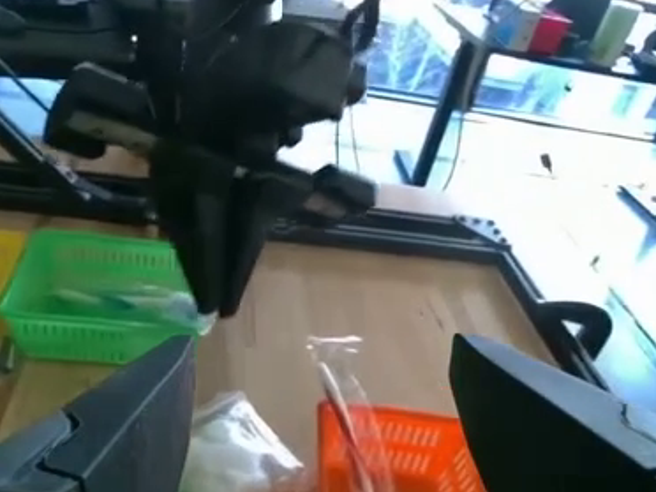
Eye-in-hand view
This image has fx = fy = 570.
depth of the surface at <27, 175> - 60 cm.
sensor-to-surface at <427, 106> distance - 366 cm.
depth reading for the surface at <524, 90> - 362 cm.
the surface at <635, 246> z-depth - 289 cm.
